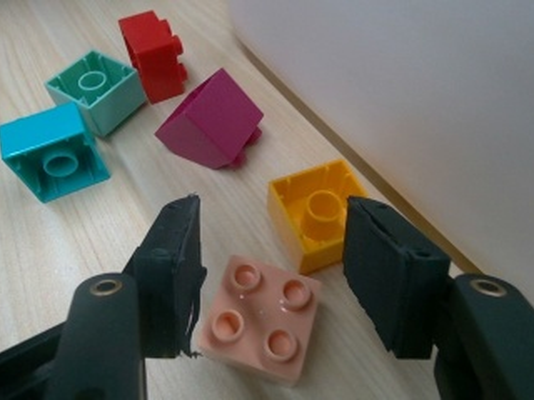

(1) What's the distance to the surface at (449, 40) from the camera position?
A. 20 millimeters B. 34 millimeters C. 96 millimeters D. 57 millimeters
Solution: C
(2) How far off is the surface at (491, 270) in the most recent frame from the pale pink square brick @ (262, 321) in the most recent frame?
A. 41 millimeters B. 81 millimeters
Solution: B
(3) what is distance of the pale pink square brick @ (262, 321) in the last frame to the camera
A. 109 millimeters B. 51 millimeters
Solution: A
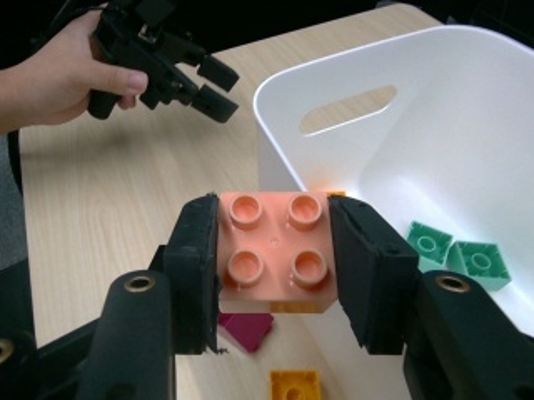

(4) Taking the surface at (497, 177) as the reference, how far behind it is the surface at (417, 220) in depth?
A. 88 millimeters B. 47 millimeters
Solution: B
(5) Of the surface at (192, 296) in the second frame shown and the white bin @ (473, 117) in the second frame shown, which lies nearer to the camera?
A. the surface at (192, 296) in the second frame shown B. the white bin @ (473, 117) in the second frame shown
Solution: A
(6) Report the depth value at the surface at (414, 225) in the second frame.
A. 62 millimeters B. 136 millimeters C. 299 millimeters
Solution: C
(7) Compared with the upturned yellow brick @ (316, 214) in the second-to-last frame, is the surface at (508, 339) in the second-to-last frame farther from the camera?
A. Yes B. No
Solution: B
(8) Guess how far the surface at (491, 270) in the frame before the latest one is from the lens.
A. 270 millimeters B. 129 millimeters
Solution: B
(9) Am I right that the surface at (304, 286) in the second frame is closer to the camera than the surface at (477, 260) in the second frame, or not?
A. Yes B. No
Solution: A
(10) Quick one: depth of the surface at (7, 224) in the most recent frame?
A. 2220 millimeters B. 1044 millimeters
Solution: B
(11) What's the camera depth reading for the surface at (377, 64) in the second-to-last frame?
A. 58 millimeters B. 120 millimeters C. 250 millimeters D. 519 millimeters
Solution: B
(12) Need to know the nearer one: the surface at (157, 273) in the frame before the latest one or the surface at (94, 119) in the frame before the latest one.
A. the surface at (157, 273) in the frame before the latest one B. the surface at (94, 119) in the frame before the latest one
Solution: A
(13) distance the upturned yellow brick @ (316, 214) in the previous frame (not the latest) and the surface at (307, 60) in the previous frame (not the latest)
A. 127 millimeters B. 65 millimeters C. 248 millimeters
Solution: B
